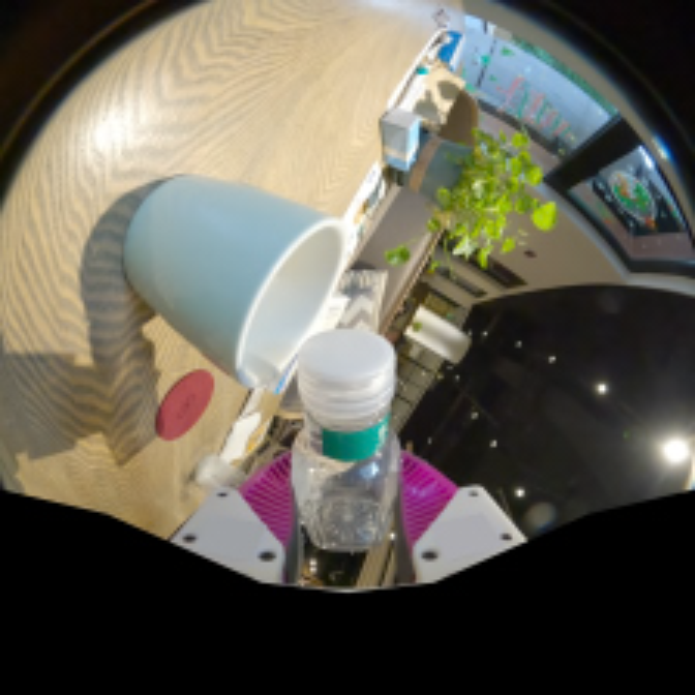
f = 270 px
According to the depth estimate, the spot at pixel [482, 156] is 1.1 ft from the camera.
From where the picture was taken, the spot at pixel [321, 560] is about 12.4 ft away.
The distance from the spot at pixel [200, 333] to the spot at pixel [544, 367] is 12.4 ft.
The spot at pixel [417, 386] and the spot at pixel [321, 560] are 15.1 ft apart.
